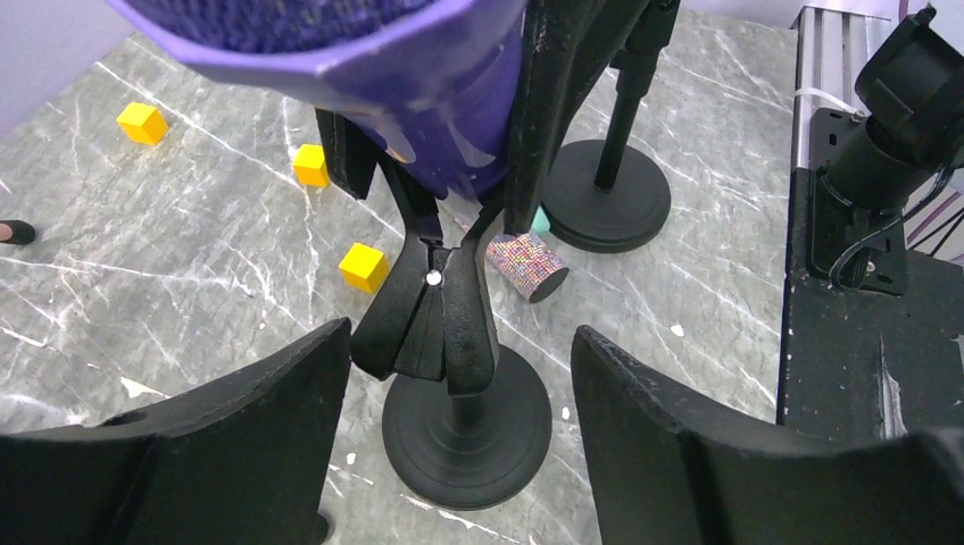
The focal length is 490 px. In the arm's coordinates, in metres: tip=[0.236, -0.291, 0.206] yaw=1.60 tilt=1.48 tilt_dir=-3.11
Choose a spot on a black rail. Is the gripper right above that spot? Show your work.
Black rail: pixel (865, 342)
Spot straight below the gripper: (460, 333)
Gap right in the image ~ 0.281 m
Gap up in the image ~ 0.089 m
Image right, in the arm's axes = (cos(yaw), sin(yaw)) = (cos(1.60), sin(1.60)) = (-0.029, 1.000)
Image up, in the arm's axes = (-sin(yaw), cos(yaw)) = (-1.000, -0.029)
Move = gap right * image right + gap up * image up = 0.281 * (-0.029, 1.000) + 0.089 * (-1.000, -0.029) = (-0.097, 0.278) m
Target = tip + move = (0.236, -0.291) + (-0.097, 0.278) = (0.139, -0.013) m
Distance to move = sqrt((-0.097)**2 + 0.278**2) = 0.294 m
Lined up (within 0.02 m)? 0.294 >= 0.02, so no
